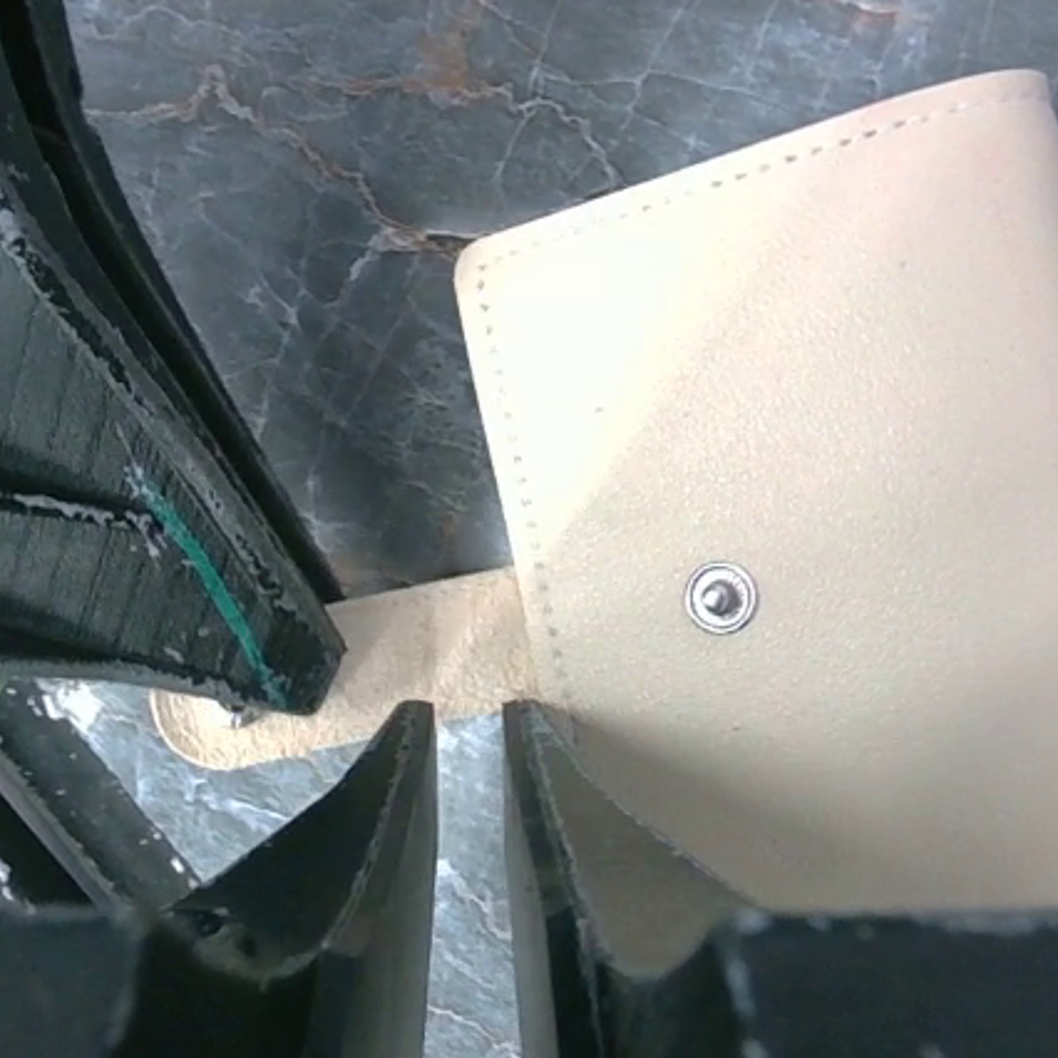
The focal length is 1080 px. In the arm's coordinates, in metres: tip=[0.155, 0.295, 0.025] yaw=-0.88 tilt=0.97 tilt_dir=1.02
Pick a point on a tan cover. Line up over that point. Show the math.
Tan cover: at (795, 353)
Going straight down, the gripper lands at: (493, 718)
Gap right in the picture ≈ 0.045 m
Gap up in the picture ≈ 0.046 m
Picture right, in the arm's axes = (cos(yaw), sin(yaw)) = (cos(-0.88), sin(-0.88)) = (0.637, -0.771)
Picture up, in the arm's axes = (-sin(yaw), cos(yaw)) = (0.771, 0.637)
Move = gap right × picture right + gap up × picture up = 0.045 × (0.637, -0.771) + 0.046 × (0.771, 0.637) = (0.064, -0.005) m
Target = tip + move = (0.155, 0.295) + (0.064, -0.005) = (0.219, 0.290) m
Length of the move = √(0.064² + (-0.005)²) = 0.064 m
Already lined up (within 0.02 m)? 0.064 ≥ 0.02, so no
